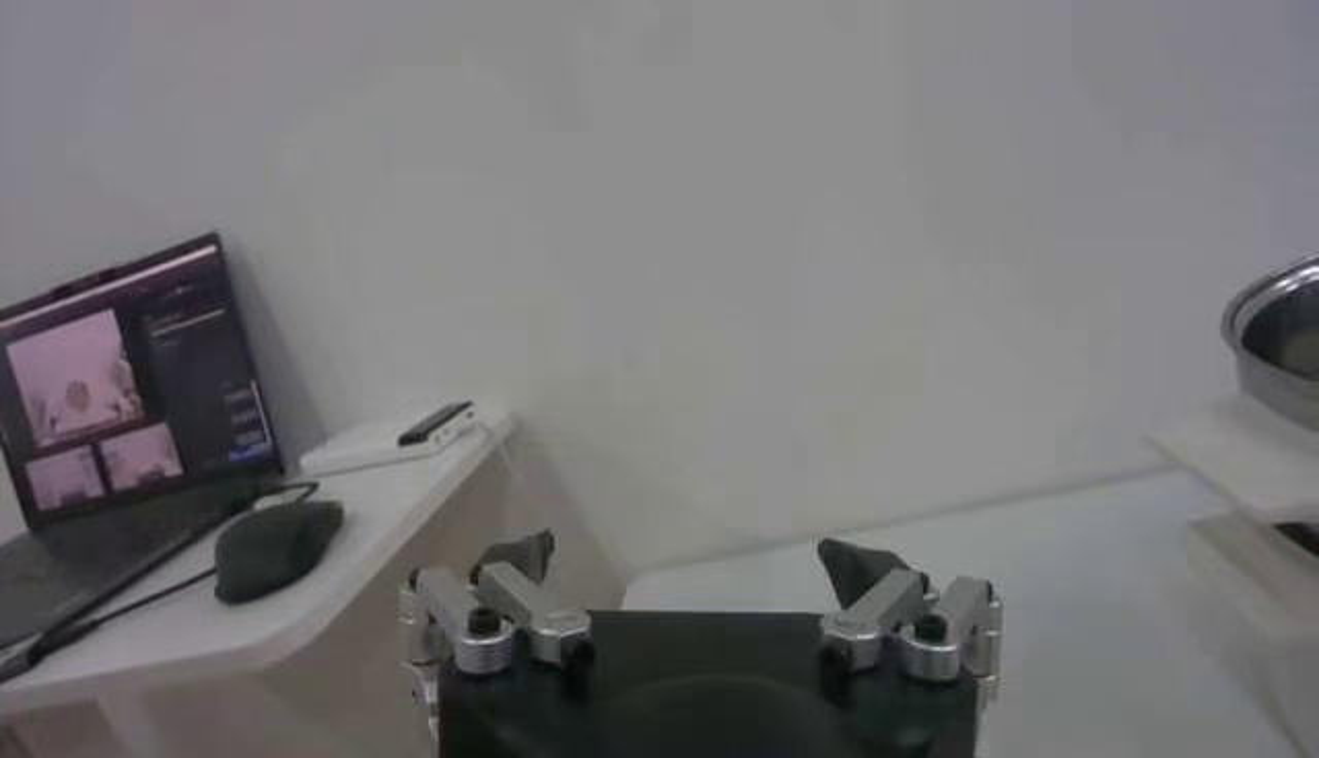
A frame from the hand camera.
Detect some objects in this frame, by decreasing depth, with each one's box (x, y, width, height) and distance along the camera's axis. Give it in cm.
- black laptop: [0, 235, 282, 414]; 71.0 cm
- white box: [301, 404, 181, 74]; 61.9 cm
- black smartphone: [398, 402, 76, 45]; 59.9 cm
- black computer mouse: [214, 501, 130, 103]; 41.4 cm

